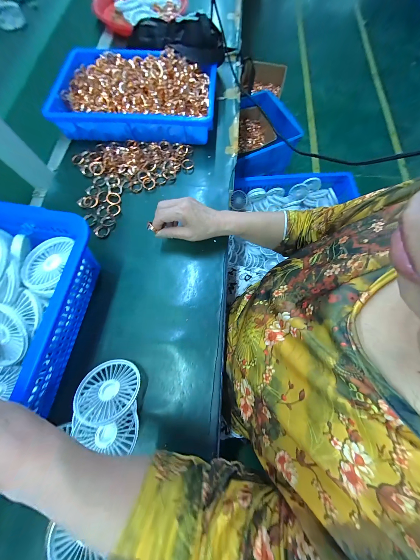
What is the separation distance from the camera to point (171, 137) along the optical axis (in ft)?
1.435

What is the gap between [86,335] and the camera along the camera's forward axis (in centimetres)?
36.3

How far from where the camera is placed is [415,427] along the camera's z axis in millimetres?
111

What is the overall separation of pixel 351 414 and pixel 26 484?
10.28 inches

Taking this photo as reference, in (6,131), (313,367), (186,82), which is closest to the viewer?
(313,367)

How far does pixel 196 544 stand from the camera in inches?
6.80

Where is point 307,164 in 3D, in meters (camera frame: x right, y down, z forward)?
(0.707, -0.842, 1.379)

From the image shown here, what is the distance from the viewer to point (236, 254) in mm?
832

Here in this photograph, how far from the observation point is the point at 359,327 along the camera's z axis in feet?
0.521

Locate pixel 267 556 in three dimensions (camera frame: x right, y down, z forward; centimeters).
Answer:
(4.3, 20.6, 14.1)

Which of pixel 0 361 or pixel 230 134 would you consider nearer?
pixel 0 361

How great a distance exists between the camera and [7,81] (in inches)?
24.88

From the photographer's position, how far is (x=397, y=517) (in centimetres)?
10.3

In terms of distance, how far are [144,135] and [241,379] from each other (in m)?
0.531

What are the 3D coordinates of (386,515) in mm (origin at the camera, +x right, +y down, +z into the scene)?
(97, 129, 104)

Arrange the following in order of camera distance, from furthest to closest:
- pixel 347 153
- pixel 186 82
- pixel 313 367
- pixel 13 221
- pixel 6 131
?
1. pixel 347 153
2. pixel 186 82
3. pixel 6 131
4. pixel 13 221
5. pixel 313 367

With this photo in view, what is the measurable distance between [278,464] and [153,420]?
0.706 ft

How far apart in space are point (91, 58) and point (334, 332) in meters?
0.715

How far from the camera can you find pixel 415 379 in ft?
0.394

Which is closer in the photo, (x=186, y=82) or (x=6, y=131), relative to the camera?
(x=6, y=131)

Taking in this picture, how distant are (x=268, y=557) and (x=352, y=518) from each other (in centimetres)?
7.7

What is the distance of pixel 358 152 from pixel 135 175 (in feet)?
6.775
